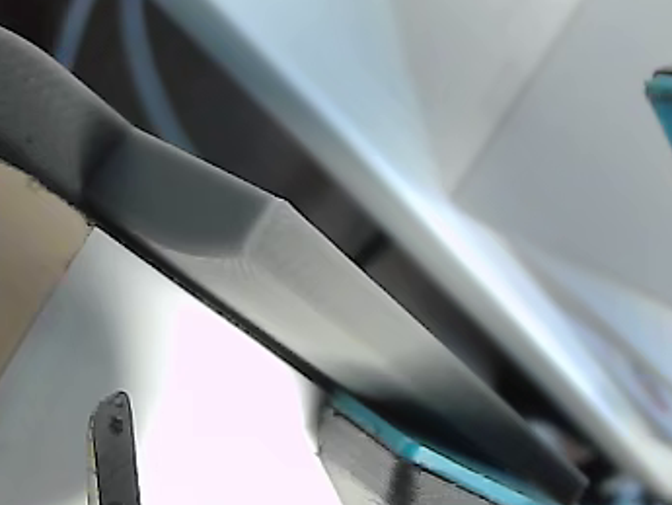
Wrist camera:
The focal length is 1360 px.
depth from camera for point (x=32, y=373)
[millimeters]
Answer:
127 millimeters
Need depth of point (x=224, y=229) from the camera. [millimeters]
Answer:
121 millimeters
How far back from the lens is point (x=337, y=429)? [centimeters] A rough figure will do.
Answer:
15 centimeters
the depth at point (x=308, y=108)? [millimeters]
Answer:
301 millimeters
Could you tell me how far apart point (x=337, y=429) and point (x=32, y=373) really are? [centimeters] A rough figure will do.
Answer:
4 centimeters
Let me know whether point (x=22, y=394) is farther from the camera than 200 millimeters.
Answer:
No
